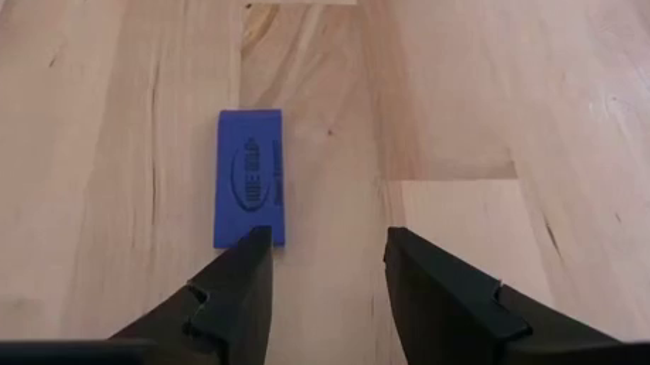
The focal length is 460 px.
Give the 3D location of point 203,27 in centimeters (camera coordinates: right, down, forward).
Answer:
(-4.7, -6.0, 17.2)

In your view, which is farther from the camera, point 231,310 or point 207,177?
point 207,177

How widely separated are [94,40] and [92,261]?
0.280 feet

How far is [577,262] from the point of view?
0.146 m

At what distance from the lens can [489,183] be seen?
155 mm

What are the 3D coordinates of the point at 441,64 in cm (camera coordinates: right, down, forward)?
(4.3, -4.5, 17.5)

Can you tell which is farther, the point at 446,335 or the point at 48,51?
the point at 48,51

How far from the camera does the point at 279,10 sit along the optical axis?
179 mm

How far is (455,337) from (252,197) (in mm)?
77

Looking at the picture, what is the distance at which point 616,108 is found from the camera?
0.575ft

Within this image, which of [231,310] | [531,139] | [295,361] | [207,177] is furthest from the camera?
[531,139]

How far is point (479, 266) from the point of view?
142 millimetres

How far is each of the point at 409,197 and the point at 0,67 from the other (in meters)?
0.150

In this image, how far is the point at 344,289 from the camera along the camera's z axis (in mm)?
134

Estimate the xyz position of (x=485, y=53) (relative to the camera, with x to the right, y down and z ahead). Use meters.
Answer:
(0.061, -0.050, 0.180)

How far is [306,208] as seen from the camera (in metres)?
0.144

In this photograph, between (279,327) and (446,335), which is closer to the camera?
(446,335)

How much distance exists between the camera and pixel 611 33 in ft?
0.632

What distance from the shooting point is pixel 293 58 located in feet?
0.555

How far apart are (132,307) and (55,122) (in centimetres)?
7.0

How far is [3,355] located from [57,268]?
0.108 m

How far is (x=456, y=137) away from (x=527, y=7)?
3.00 inches

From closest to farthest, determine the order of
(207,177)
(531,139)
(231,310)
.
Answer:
(231,310)
(207,177)
(531,139)
